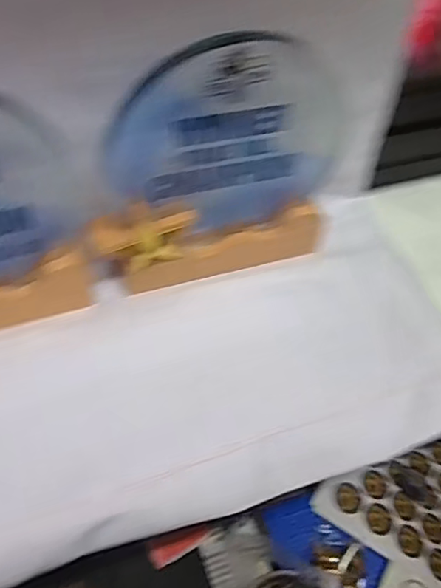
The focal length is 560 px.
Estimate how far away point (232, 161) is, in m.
0.392
